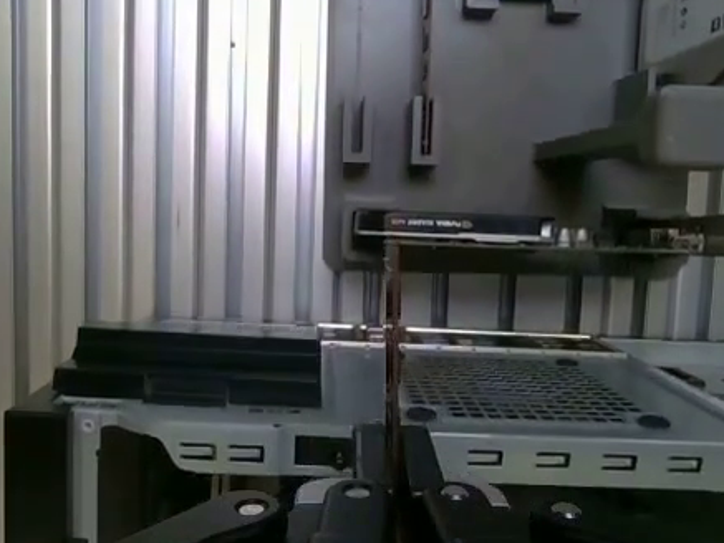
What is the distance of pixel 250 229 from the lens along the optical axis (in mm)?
367

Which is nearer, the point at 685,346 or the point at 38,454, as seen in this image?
the point at 38,454

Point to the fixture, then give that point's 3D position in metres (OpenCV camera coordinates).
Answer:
(476,80), at (0.062, -0.105, 0.359)

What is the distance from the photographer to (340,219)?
14.31 inches

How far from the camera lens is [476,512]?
10.8 centimetres

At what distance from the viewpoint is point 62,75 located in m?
0.352

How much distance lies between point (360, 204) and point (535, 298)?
4.58 inches

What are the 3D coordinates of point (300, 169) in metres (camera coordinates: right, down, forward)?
(-0.034, -0.057, 0.366)

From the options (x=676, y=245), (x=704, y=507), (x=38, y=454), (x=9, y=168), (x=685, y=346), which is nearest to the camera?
(x=38, y=454)

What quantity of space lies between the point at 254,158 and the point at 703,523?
27.7cm

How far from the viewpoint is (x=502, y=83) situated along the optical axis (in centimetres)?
36.0

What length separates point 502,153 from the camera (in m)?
0.364

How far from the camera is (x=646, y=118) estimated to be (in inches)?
9.42

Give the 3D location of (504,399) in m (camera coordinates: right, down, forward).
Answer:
(0.054, 0.048, 0.249)

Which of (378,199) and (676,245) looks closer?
(676,245)

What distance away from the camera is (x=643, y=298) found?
386 millimetres

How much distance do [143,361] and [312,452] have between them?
68 millimetres

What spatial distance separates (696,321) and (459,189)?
6.45 inches

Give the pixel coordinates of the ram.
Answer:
[388,343]
